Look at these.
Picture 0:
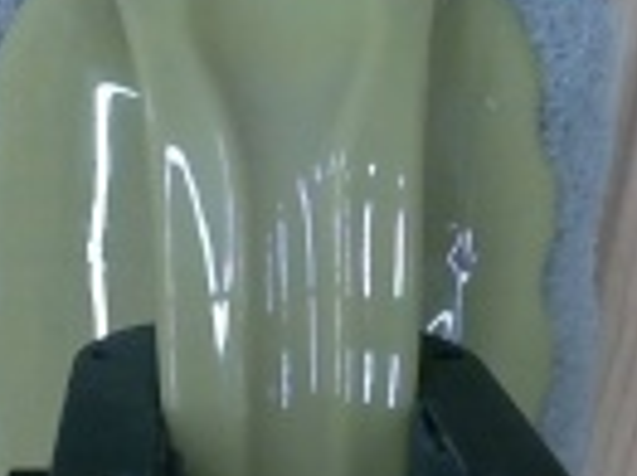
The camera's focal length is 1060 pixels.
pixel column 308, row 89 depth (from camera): 3.5 inches.
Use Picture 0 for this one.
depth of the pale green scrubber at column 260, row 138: 3.4 inches.
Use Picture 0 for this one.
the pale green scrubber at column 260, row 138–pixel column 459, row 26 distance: 1.0 inches.
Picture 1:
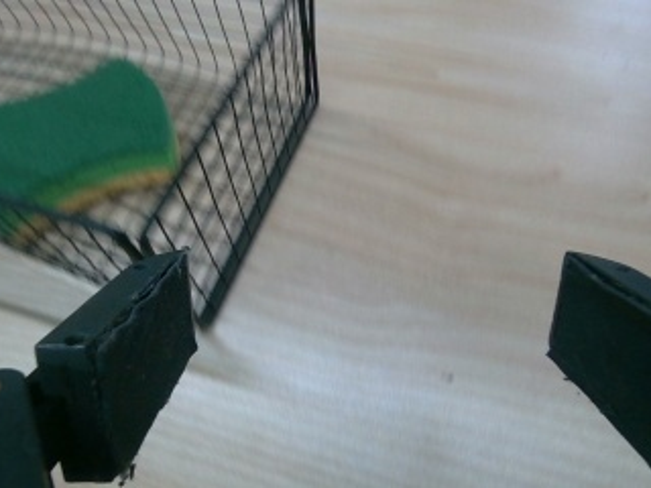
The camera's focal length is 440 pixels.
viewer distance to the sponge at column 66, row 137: 8.3 inches.
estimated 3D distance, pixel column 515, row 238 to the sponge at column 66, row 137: 8.5 inches.
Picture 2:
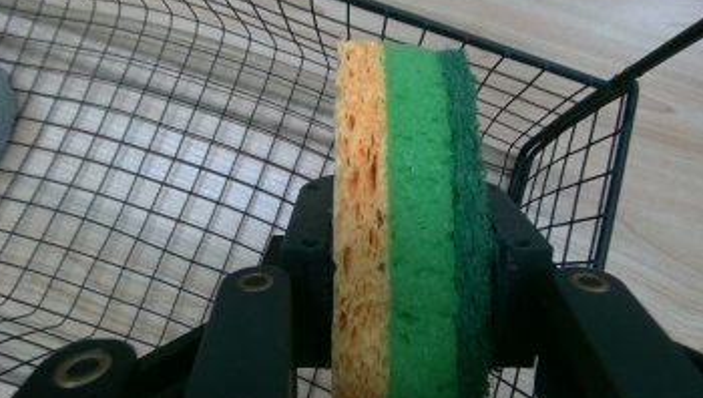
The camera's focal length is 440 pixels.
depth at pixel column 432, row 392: 2.7 inches.
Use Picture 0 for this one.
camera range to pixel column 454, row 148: 4.2 inches.
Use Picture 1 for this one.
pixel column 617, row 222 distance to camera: 8.1 inches.
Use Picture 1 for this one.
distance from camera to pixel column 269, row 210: 8.6 inches.
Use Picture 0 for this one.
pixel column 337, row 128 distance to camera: 3.4 inches.
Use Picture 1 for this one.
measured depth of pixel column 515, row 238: 8.0 inches.
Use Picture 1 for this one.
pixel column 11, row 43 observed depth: 11.6 inches.
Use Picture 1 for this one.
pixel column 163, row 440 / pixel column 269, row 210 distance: 4.3 inches.
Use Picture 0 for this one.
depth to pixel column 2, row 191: 4.0 inches.
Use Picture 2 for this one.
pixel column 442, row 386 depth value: 2.7 inches.
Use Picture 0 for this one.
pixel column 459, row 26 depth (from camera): 4.1 inches.
